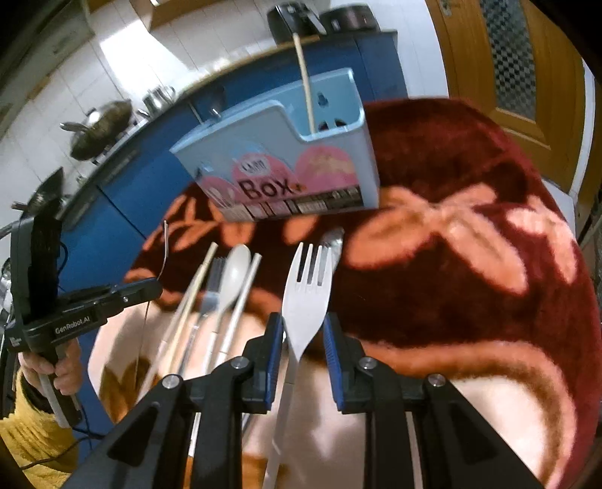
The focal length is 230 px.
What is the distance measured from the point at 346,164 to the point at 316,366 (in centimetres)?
14.8

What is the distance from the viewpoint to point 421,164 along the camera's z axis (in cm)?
20.9

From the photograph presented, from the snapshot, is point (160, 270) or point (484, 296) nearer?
point (484, 296)

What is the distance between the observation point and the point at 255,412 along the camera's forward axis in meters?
0.068

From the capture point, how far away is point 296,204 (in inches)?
8.44

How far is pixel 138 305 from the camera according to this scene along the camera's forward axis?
24.5 cm

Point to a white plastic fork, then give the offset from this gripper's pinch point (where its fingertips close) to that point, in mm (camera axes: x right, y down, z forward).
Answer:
(307,293), offset (2, -17, 4)

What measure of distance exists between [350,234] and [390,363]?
105mm

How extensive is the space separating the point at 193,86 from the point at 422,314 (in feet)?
2.548

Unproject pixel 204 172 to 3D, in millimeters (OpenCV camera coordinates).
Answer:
(-99, -91, 208)

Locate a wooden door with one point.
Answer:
(508, 68)

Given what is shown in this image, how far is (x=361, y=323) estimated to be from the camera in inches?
5.29

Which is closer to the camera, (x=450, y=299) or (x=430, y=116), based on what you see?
(x=450, y=299)

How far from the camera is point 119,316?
9.97 inches

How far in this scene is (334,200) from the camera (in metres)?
0.201

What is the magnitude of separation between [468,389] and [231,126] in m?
0.238

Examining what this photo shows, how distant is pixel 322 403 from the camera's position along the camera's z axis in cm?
11.3

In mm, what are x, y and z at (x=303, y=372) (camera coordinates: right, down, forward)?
(1, 68, 129)

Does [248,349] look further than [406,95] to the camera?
No

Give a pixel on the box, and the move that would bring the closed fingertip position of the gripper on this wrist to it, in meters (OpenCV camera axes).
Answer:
(286, 158), offset (-0.013, -0.119, 0.045)
